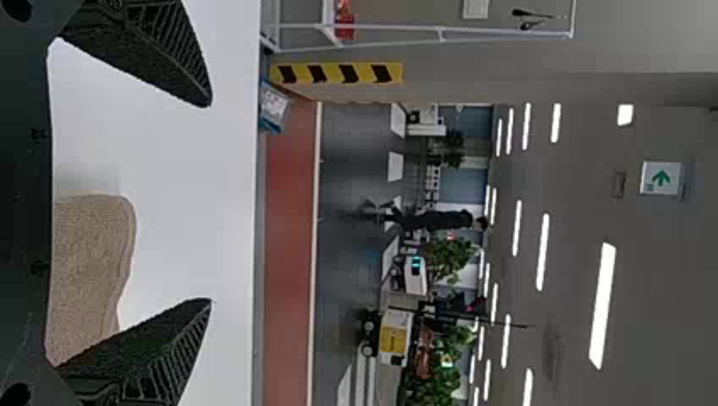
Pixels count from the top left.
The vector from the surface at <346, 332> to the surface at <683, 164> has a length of 367.8cm.
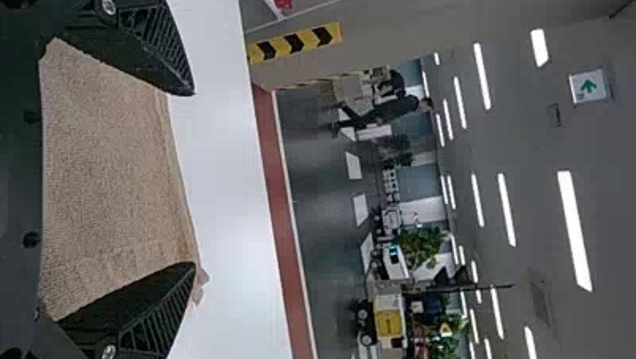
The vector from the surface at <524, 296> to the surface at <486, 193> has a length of 221.6cm.
